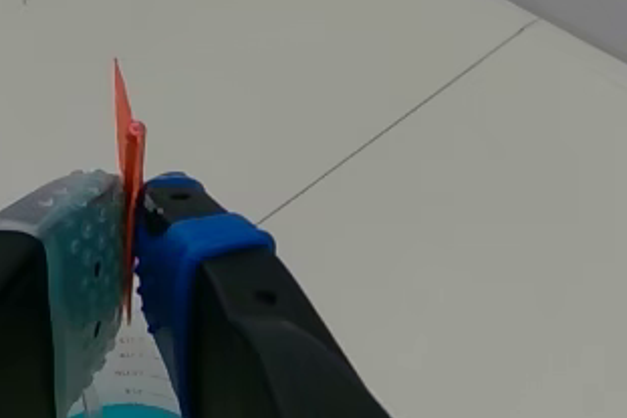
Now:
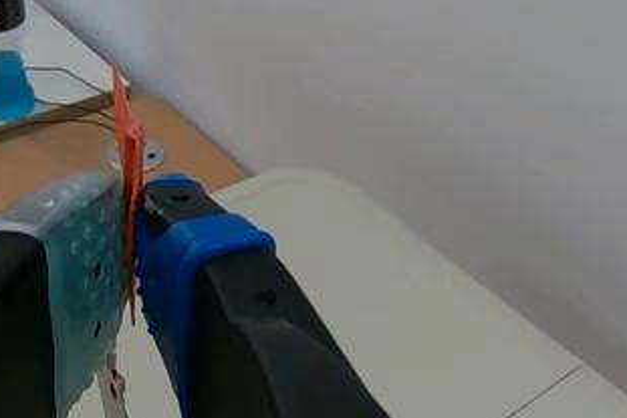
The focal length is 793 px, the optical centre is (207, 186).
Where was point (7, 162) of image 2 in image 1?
out of view
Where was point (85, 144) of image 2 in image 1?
out of view
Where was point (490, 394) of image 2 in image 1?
[436, 57]
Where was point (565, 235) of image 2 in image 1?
out of view
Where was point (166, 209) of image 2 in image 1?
on the gripper
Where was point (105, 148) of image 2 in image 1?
out of view
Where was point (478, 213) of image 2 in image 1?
out of view
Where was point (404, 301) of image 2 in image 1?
out of view
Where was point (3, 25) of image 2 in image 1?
out of view
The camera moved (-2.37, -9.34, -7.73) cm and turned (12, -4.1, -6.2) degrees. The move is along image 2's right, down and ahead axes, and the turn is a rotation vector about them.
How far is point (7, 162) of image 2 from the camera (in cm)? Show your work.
In image 1: out of view, so can't triangulate
Estimated depth ≈ 101.8 cm
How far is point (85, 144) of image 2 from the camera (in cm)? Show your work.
In image 1: out of view, so can't triangulate
Estimated depth ≈ 105.1 cm
